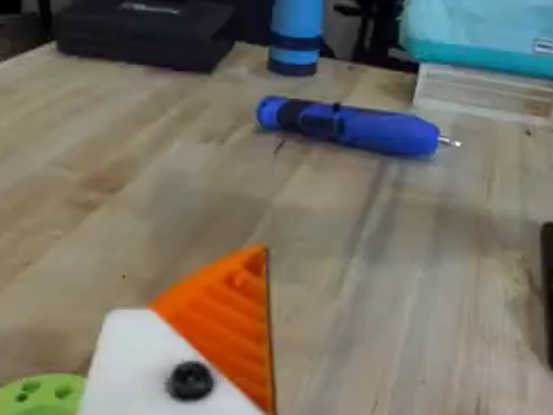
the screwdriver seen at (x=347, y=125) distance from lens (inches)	27
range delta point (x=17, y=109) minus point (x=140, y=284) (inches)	10
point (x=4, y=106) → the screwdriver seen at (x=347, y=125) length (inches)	16
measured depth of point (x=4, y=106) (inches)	28
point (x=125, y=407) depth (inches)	5
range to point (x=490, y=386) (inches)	16
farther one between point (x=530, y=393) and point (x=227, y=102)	point (x=227, y=102)
